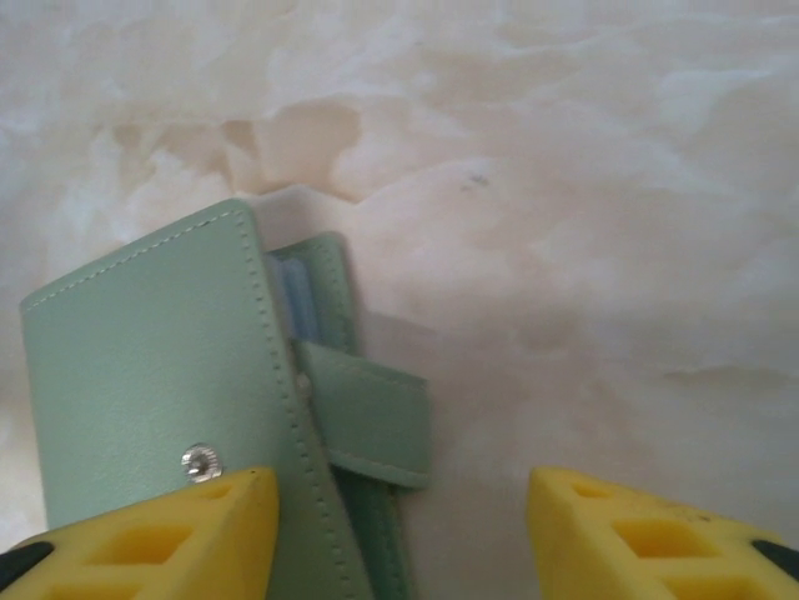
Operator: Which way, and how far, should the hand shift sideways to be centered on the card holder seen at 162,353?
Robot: Left 53 mm.
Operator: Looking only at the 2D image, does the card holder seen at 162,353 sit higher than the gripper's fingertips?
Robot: Yes.
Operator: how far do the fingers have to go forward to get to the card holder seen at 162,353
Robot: About 24 mm.
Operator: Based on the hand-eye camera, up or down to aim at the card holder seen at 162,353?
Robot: Up.
